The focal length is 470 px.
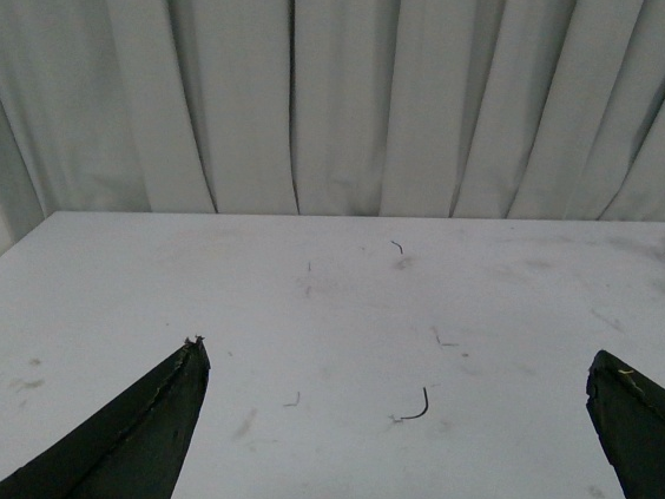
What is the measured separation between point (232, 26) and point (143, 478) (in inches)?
21.79

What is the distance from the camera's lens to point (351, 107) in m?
0.598

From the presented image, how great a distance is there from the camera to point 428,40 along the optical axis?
0.531 m

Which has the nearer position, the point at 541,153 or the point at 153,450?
the point at 153,450

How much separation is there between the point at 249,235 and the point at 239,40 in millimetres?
249

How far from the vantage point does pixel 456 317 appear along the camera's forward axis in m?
0.507

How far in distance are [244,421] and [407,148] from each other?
398 millimetres

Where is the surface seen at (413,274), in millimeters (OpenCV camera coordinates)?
(100, 30, 577)

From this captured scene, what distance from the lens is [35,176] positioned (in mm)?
670

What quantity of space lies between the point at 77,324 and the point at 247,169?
28.8cm

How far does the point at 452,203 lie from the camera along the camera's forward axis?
0.690m

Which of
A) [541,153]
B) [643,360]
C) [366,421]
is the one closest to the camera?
[366,421]

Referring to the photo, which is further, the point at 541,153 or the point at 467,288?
the point at 541,153

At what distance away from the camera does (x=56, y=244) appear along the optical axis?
63.6 centimetres

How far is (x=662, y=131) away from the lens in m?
0.592

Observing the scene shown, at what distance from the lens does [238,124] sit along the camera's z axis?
0.612 meters

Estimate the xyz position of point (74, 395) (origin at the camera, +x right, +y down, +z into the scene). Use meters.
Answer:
(-0.226, 0.128, 0.419)

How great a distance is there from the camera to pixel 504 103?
0.577m

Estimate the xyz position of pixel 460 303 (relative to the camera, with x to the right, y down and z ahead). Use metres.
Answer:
(0.145, 0.061, 0.528)

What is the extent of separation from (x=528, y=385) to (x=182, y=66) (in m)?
0.528

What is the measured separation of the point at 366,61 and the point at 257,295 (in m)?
0.305

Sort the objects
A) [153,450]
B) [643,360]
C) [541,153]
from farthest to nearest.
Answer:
[541,153]
[643,360]
[153,450]

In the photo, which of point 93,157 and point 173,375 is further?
point 93,157
